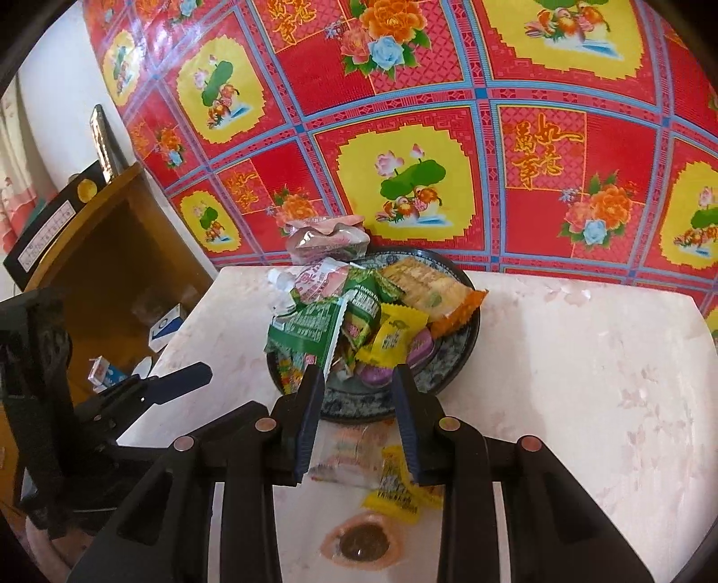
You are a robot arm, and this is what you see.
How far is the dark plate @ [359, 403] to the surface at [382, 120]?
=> about 20.2 centimetres
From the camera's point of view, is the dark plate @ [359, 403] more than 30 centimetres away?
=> no
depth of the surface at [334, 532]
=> about 12.4 centimetres
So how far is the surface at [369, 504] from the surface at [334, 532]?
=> about 3.5 centimetres
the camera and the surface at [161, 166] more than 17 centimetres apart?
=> yes
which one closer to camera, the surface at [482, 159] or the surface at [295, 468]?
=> the surface at [295, 468]
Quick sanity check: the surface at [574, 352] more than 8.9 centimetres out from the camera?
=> yes
